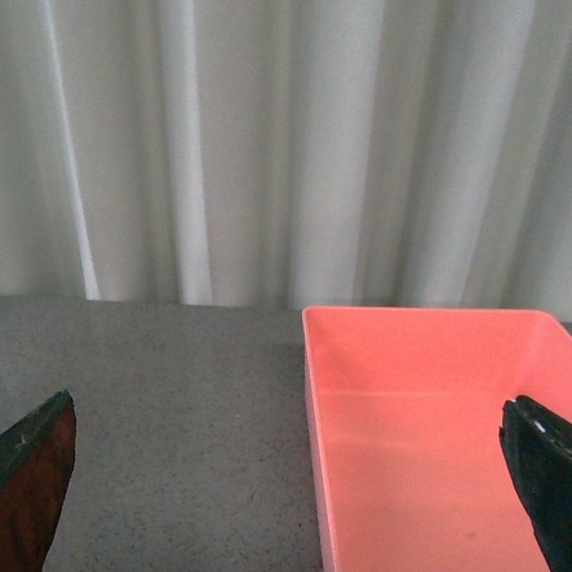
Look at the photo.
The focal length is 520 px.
**Along the tool's pointing axis, how far past the tip is the tray at [424, 517]?**
19.6 cm.

**Give me the in-plane correction for aiming the gripper at the tray at [424, 517].**
14.3 cm to the right and 29.8 cm down.

